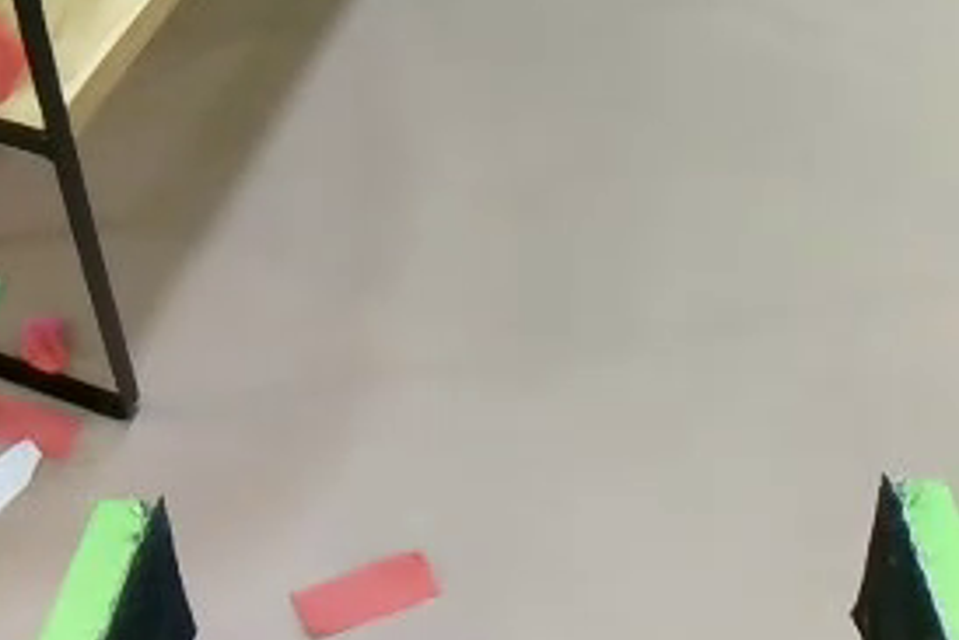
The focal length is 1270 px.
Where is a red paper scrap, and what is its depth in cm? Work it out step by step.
Position in the image: (386, 585)
Edges: (298, 618), (430, 572)
Apparent size = √((430 − 298)² + (618 − 572)²) = 140 px
True size ≈ 5.2 cm
Distance = focal length × true size ÷ apparent size = 1270 × 5.2 ÷ 140 = 47.2 cm
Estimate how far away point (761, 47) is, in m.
0.68
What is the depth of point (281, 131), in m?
0.61
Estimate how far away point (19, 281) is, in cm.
53.9
